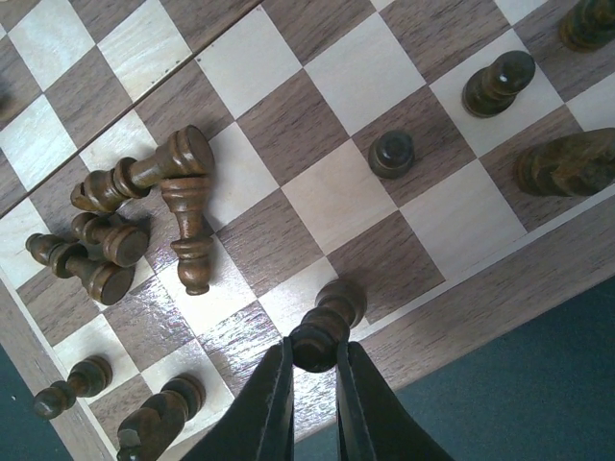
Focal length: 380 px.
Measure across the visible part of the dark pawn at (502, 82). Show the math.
True size: about 2.5 cm
Endpoints: (465, 108), (533, 62)
Size in pixels = sqrt((533 - 465)^2 + (108 - 62)^2) = 82 px
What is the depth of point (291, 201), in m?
0.137
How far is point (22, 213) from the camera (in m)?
0.158
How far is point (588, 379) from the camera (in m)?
0.146
